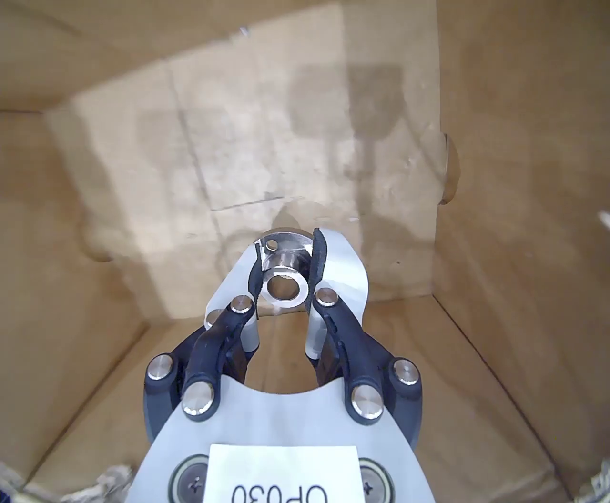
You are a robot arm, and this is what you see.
What's the distance from my viewpoint to the spot at (85, 62)? Answer in a sentence.

It's 12.4 centimeters away.

Q: distance between the spot at (85, 62) and the spot at (342, 78)? Tell me briefly.

~15.7 centimeters

i need the depth for the spot at (342, 78)
Tell me briefly.

Roughly 14.1 centimeters from the viewpoint.

How far off is the spot at (520, 224) from whoever took this picture? Tell me briefly.

About 9.5 centimeters from the camera.

At what distance from the camera does the spot at (261, 139) appear? Answer in a sentence.

I'd say 16.2 centimeters.

how far is the spot at (520, 224) from the spot at (48, 147) in real life
Tell me briefly.

31.7 centimeters

Checking: how far is the spot at (54, 150) from the spot at (257, 143)? Answer in a sentence.

That's roughly 16.7 centimeters.

